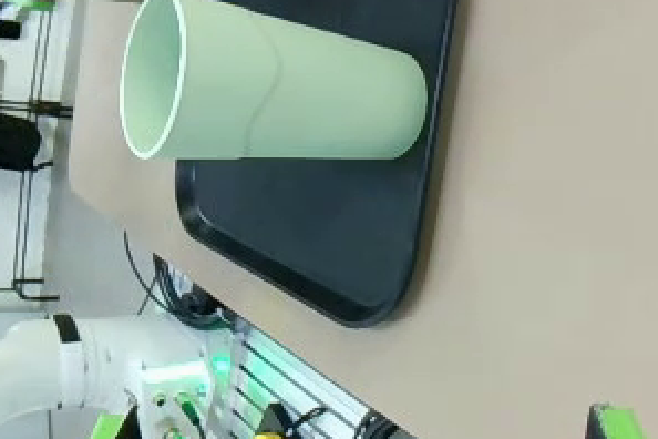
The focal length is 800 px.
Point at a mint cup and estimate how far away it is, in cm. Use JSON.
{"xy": [224, 80], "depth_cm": 37.7}
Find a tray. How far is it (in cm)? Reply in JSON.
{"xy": [329, 229], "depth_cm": 54.5}
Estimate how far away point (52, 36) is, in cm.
401.2
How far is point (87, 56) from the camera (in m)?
1.035
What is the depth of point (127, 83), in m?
0.432
